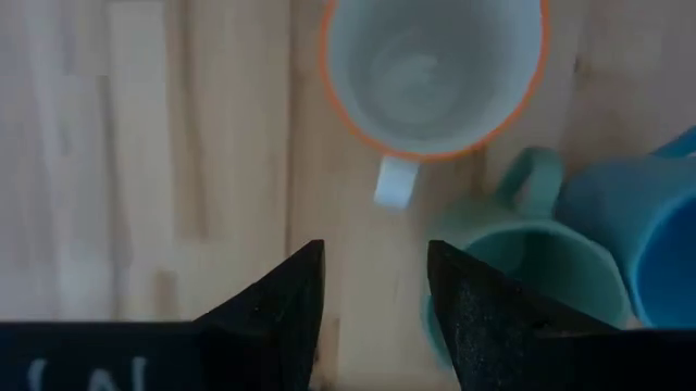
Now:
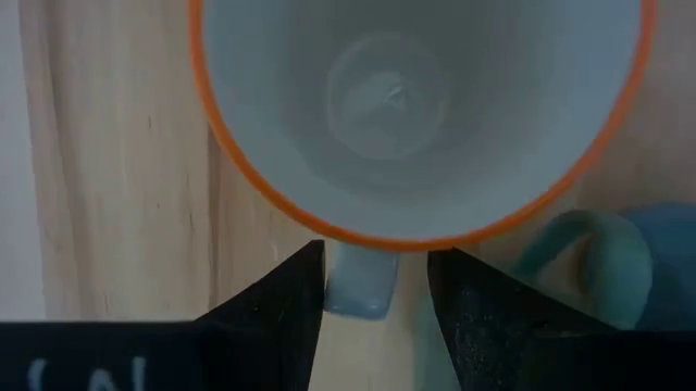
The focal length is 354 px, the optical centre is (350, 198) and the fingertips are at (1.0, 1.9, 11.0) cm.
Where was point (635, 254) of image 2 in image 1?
[551, 174]
